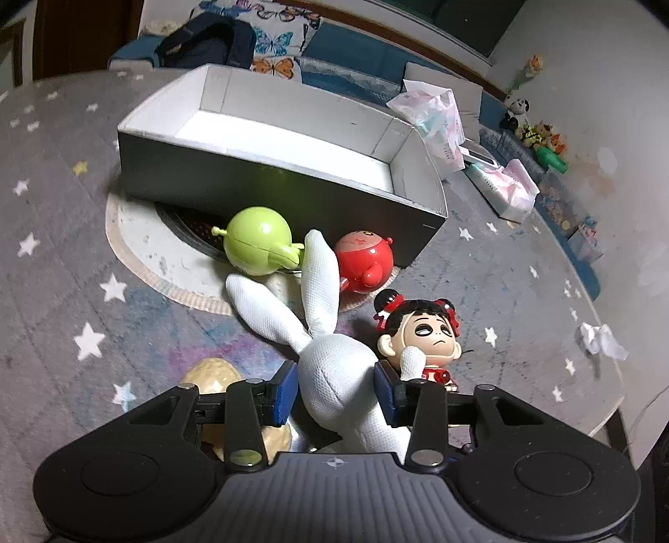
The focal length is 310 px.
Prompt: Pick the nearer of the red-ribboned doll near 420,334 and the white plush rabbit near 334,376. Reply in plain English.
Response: Comparing the red-ribboned doll near 420,334 with the white plush rabbit near 334,376, the nearer to the camera is the white plush rabbit.

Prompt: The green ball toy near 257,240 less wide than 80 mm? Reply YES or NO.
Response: YES

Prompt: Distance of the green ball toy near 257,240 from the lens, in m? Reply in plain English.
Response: The green ball toy near 257,240 sits 0.196 m from the camera.

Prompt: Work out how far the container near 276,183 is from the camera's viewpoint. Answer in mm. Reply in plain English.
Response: In this image, the depth of the container near 276,183 is roughly 215 mm.

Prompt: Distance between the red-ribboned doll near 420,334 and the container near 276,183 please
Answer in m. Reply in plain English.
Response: The real-world distance between the red-ribboned doll near 420,334 and the container near 276,183 is approximately 0.146 m.

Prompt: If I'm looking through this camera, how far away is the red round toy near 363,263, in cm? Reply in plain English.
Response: The camera sees the red round toy near 363,263 at a depth of 22.0 cm.

